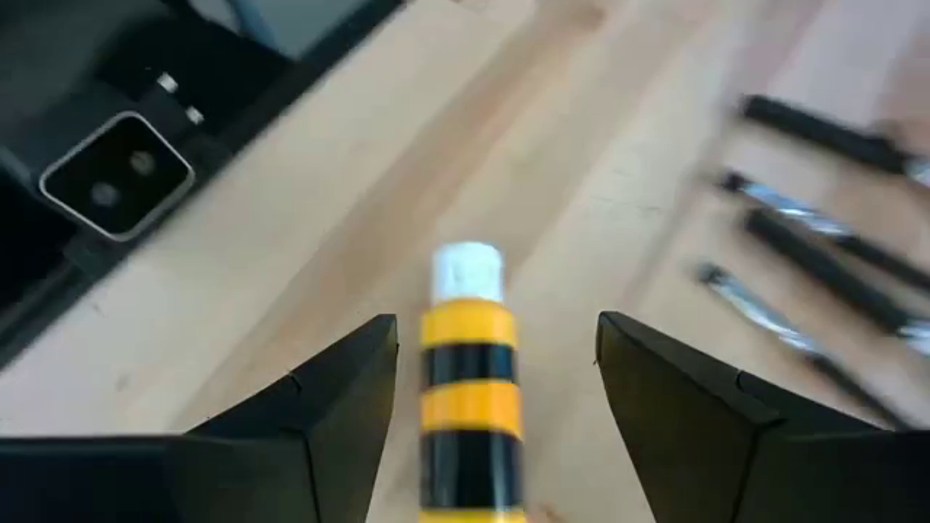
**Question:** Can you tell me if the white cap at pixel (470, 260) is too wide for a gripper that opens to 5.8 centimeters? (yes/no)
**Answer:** No

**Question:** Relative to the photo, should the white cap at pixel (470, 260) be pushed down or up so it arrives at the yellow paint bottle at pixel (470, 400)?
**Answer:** Down

